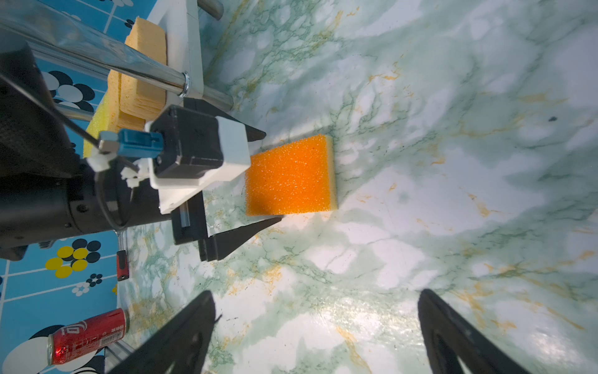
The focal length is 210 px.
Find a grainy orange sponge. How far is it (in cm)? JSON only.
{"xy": [289, 175], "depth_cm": 21.5}
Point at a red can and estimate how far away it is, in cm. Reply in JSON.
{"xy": [82, 338], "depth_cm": 43.6}
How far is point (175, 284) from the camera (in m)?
0.382
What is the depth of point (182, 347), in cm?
7.8
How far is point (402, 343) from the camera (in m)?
0.165
